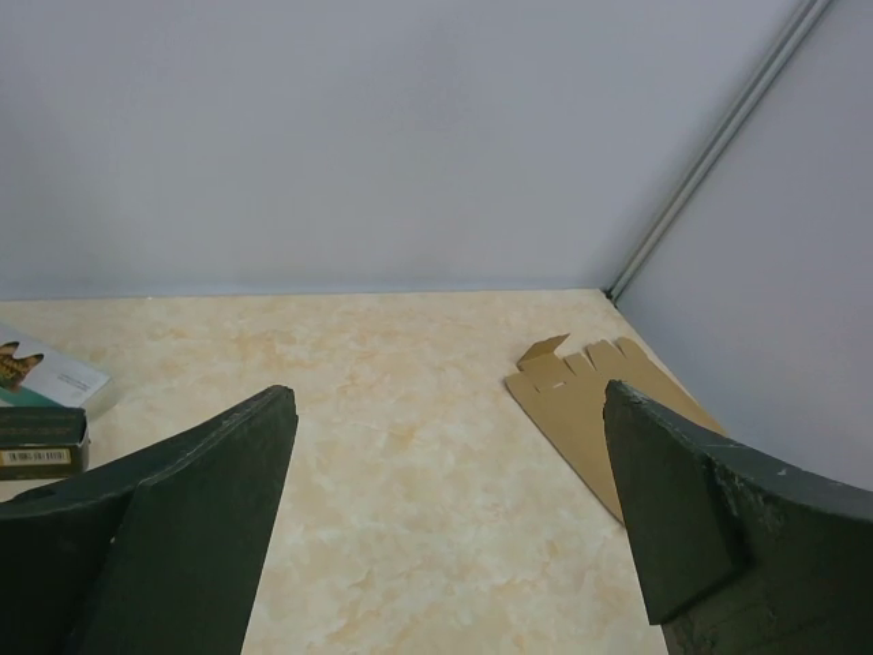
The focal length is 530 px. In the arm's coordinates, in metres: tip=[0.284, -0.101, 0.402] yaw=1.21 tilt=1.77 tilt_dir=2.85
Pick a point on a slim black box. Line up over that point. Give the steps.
Slim black box: at (41, 440)
Spot straight below the gripper: below the image
Error right in the image ≈ -0.242 m
Error up in the image ≈ 0.175 m
Image right, in the arm's axes = (cos(yaw), sin(yaw)) = (cos(1.21), sin(1.21)) = (0.353, 0.936)
Image up, in the arm's axes = (-sin(yaw), cos(yaw)) = (-0.936, 0.353)
Move = error right * image right + error up * image up = -0.242 * (0.353, 0.936) + 0.175 * (-0.936, 0.353) = (-0.249, -0.165) m
Goal = tip + move = (0.284, -0.101) + (-0.249, -0.165) = (0.035, -0.266) m
Distance to move = sqrt((-0.249)^2 + (-0.165)^2) = 0.299 m
Lined up before the move (within 0.02 m)? 0.299 >= 0.02, so no
